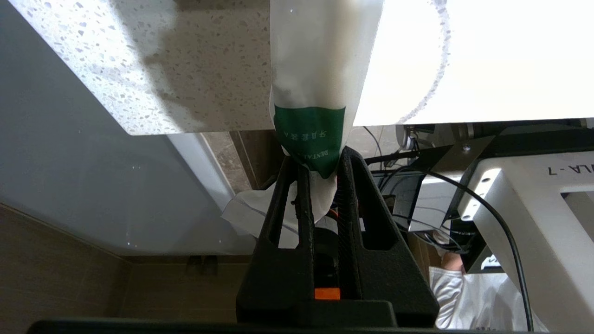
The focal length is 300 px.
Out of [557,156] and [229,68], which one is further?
[557,156]

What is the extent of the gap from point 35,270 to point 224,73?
50.18 inches

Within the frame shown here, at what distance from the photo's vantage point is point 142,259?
1.473 metres

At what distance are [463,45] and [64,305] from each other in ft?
4.951

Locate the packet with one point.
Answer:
(319, 60)

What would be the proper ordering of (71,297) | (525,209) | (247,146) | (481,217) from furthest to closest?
1. (71,297)
2. (247,146)
3. (481,217)
4. (525,209)

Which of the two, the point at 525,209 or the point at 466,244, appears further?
the point at 466,244

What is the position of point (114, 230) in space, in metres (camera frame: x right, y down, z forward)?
(-0.707, 0.230, 1.149)

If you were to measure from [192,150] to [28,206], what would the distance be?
71.3 centimetres

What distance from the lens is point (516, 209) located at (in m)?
0.367

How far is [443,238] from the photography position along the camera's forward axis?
0.518 m

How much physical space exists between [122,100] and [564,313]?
47.3 centimetres

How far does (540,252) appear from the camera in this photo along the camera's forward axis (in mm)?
337

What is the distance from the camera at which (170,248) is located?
1327 millimetres

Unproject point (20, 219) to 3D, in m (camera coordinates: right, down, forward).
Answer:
(-0.929, 0.161, 0.996)

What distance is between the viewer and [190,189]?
87.1 centimetres

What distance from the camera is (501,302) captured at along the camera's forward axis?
3.746 ft

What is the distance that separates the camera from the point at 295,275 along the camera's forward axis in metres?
0.078
